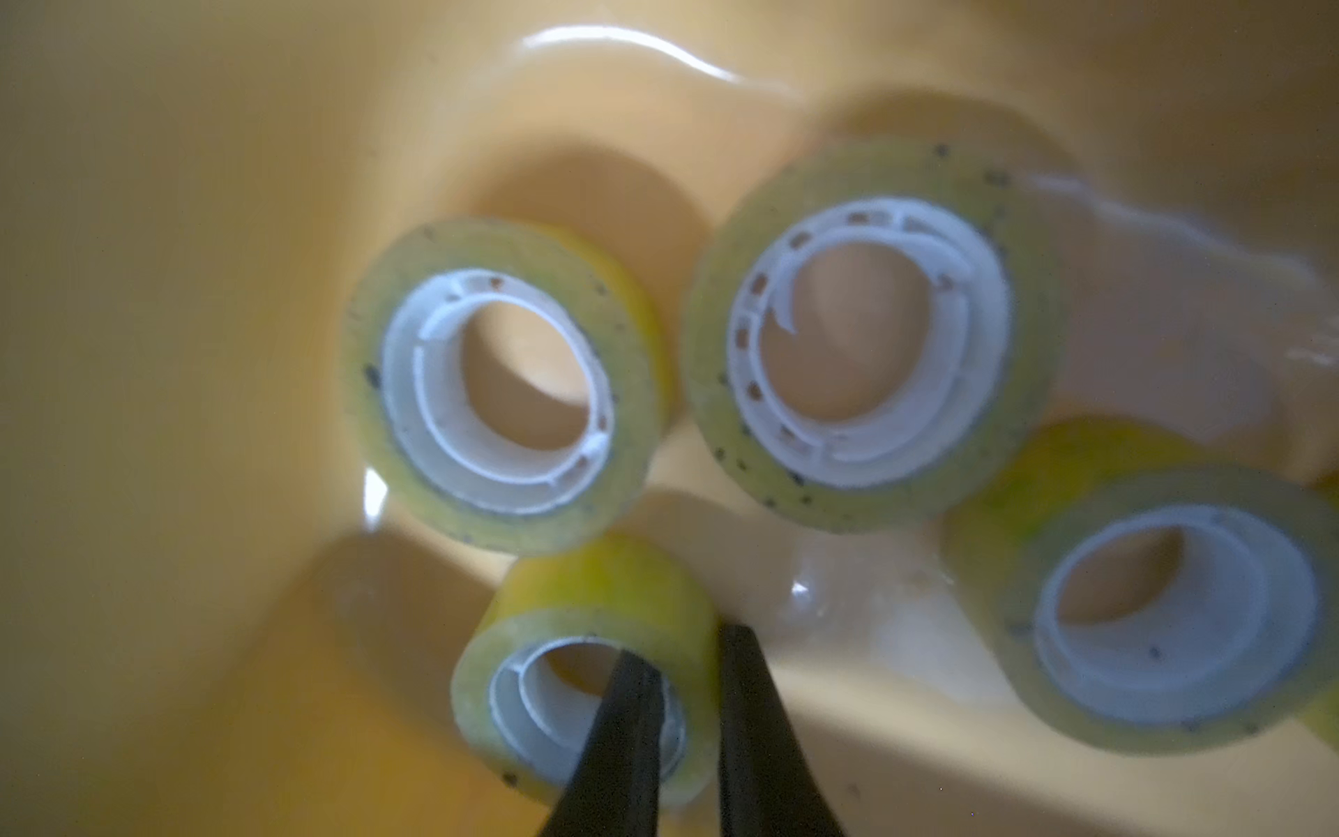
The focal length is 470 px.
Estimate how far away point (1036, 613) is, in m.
0.07
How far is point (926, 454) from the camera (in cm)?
6.3
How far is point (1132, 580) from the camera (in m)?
0.08
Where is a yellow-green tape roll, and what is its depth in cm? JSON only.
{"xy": [881, 469], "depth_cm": 6.5}
